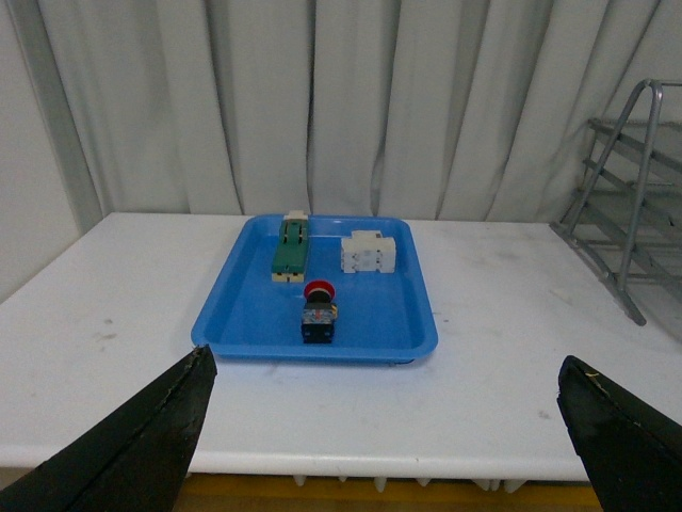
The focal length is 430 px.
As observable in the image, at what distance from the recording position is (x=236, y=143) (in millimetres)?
699

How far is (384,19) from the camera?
0.58 metres

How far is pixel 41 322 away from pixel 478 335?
53.9cm

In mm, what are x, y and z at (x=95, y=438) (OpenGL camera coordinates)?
(-40, -29, -69)

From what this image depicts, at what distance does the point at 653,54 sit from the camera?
1.987 feet

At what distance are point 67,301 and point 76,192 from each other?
0.721 feet

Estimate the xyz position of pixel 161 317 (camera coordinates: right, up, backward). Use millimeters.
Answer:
(-227, -69, -536)

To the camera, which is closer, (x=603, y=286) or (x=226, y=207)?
(x=603, y=286)

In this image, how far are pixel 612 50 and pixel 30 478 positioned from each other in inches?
29.95

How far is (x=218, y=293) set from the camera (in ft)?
1.70

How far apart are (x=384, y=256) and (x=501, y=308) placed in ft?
0.56

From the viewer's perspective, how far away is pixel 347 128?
67.2 cm

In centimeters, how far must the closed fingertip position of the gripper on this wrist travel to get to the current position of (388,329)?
41.8

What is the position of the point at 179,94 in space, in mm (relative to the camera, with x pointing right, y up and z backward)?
(-248, 258, -650)

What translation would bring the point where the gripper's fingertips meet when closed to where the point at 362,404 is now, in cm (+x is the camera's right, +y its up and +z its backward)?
(1.3, -12.0, -32.2)

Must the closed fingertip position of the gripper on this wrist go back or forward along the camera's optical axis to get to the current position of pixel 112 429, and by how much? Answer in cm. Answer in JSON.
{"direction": "back", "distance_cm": 3.1}

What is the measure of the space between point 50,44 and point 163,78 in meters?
0.16

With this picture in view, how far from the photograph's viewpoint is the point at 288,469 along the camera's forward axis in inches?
14.59

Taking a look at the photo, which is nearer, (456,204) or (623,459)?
(623,459)

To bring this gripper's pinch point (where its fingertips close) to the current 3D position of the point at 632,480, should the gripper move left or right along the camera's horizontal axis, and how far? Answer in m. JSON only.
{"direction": "right", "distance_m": 0.044}

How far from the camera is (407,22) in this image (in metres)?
0.57

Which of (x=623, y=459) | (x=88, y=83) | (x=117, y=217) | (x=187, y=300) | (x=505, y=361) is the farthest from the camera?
(x=117, y=217)

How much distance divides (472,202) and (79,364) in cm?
62.7

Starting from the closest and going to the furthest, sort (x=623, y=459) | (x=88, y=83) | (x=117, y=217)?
(x=623, y=459), (x=88, y=83), (x=117, y=217)

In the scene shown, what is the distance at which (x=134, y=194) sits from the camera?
2.495ft

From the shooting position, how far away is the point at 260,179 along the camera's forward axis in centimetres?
72.3
